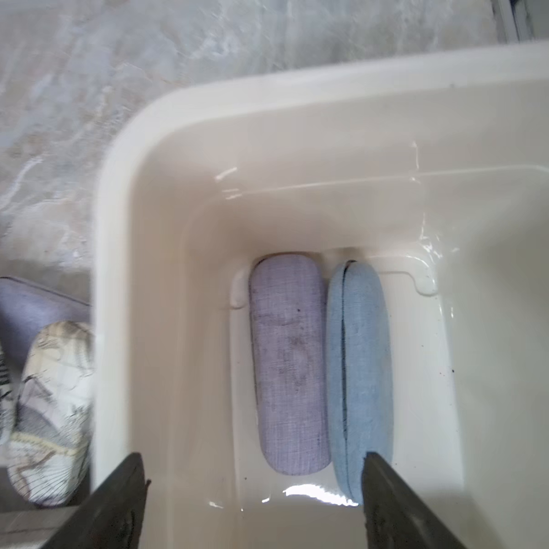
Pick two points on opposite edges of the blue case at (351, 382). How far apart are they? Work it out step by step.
Physical size: about 5.2 cm
Edges: (326, 383), (393, 381)
Apparent size = sqrt((393 - 326)^2 + (383 - 381)^2) = 67 px
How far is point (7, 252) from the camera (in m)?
0.306
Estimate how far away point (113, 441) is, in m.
0.103
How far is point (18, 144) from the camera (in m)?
0.319
